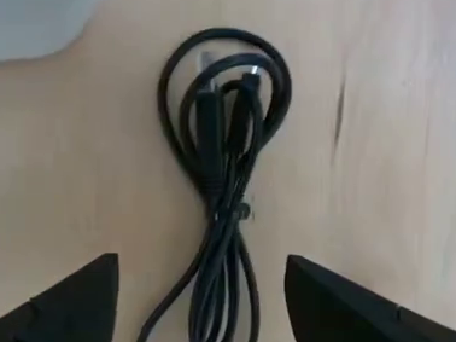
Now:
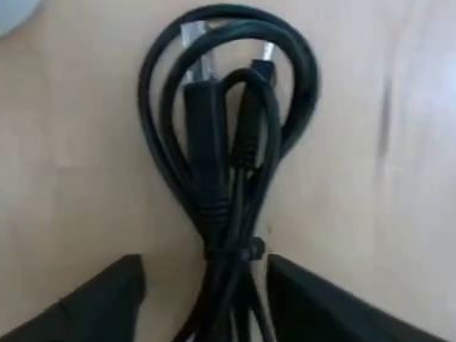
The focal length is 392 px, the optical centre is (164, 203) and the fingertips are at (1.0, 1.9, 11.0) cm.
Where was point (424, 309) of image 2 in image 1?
[361, 256]
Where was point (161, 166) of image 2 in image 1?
[173, 150]
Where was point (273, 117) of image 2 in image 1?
[257, 116]
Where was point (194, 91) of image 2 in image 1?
[203, 100]
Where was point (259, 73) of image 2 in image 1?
[248, 83]
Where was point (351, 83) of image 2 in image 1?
[315, 82]
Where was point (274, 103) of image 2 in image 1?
[258, 105]
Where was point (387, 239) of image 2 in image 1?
[338, 204]
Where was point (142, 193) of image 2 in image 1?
[160, 171]
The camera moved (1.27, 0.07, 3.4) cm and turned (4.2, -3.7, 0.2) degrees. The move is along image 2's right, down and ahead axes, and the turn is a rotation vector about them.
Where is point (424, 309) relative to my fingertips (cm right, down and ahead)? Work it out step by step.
In image 1: (361, 256)
Lens distortion: small
Corrected for the turn = (361, 256) rotated by (-4.2, 3.7, -0.2) degrees = (397, 287)
Disparity in x = 397 − 424 = -27 px
Pixels from centre = 397 − 164 = 233 px
Depth = (focal length × move right − pixels from centre × move ahead) ÷ disparity = (392 × 1.27 − 233 × 3.4) ÷ (-27) = (497.84 − 792.2) ÷ (-27) = -294.36 ÷ (-27) = 10.9 cm
Right of the camera = (x − centre x) × depth ÷ focal length = (424 − 164) × 10.9 ÷ 392 = 7.2 cm
Down from the camera = (y − centre y) × depth ÷ focal length = (309 − 203) × 10.9 ÷ 392 = 2.9 cm
From the fingertips = (right, down, depth) − fingertips = (7.2, 2.9, 10.9) − (1.0, 1.9, 11.0) = (6.2, 1.0, -0.1) cm
If I closed now, would that point be between the fingertips? no
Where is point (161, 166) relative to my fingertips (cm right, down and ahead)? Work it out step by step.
In image 1: (173, 150)
Lens distortion: small
Corrected for the turn = (173, 150) rotated by (-4.2, 3.7, -0.2) degrees = (198, 179)
Disparity in x = 198 − 161 = 37 px
Pixels from centre = 198 − 164 = 34 px
Depth = (focal length × move right − pixels from centre × move ahead) ÷ disparity = (392 × 1.27 − 34 × 3.4) ÷ 37 = (497.84 − 115.6) ÷ 37 = 382.24 ÷ 37 = 10.3 cm
Right of the camera = (x − centre x) × depth ÷ focal length = (161 − 164) × 10.3 ÷ 392 = -0.1 cm
Down from the camera = (y − centre y) × depth ÷ focal length = (166 − 203) × 10.3 ÷ 392 = -1.0 cm
From the fingertips = (right, down, depth) − fingertips = (-0.1, -1.0, 10.3) − (1.0, 1.9, 11.0) = (-1.1, -2.9, -0.7) cm
If I closed now, would that point be between the fingertips? no
